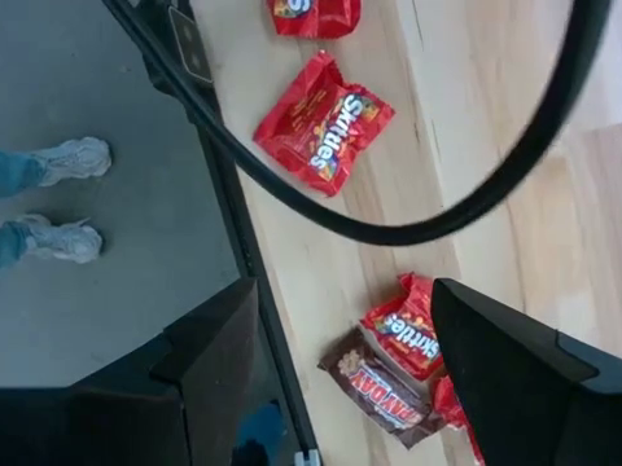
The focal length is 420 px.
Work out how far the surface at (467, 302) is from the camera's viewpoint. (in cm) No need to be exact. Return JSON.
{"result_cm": 9}
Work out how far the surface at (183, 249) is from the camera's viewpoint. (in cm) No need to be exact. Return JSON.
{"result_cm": 119}
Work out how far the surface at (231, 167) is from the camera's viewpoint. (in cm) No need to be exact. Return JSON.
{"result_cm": 32}
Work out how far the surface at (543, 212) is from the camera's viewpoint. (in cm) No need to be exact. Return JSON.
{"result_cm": 30}
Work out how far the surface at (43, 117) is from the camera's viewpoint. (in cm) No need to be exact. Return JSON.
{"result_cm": 118}
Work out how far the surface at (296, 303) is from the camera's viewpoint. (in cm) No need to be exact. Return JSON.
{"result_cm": 33}
